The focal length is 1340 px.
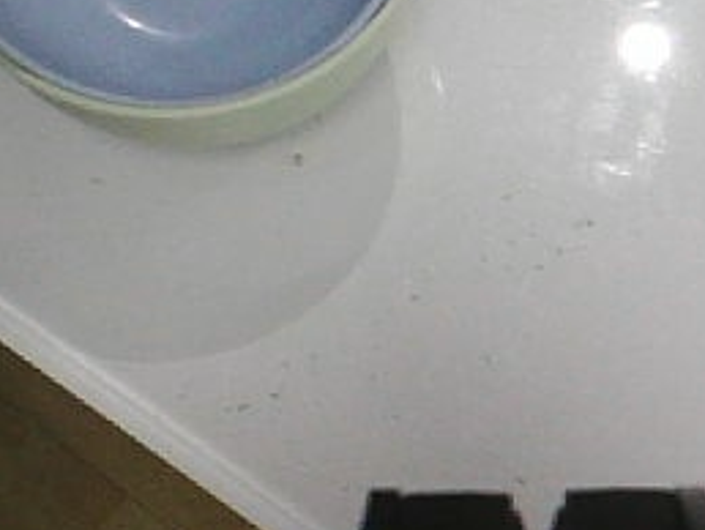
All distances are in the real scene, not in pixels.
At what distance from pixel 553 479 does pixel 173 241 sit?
0.431ft

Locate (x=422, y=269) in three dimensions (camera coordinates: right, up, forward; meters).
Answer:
(0.020, -0.001, 0.396)

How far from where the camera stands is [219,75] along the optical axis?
0.42m

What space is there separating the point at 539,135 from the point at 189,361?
125 mm

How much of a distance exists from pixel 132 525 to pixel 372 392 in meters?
0.77

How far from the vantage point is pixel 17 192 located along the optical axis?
1.364 feet

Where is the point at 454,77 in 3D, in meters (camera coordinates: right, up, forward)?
(0.032, 0.059, 0.421)

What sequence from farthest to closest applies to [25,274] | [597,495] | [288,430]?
[25,274] > [288,430] > [597,495]

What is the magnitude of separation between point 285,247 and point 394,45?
0.252 feet

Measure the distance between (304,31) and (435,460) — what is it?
0.14 m

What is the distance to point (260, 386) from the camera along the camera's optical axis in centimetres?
38.6

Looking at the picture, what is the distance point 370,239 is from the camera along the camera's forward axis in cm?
40.1

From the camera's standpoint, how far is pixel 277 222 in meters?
0.41

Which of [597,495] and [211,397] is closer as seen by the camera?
[597,495]

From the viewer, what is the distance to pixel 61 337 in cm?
39.7

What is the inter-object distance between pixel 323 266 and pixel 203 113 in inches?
2.57

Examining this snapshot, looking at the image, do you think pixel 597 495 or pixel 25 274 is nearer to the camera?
pixel 597 495

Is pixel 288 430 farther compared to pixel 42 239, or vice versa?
pixel 42 239

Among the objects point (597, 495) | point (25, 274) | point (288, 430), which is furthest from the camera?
point (25, 274)

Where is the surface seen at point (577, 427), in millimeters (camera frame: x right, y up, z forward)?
(63, -46, 373)

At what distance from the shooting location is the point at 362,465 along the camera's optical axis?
0.37 meters

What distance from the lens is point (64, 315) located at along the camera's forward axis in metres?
0.40

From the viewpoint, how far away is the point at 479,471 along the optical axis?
0.37 m
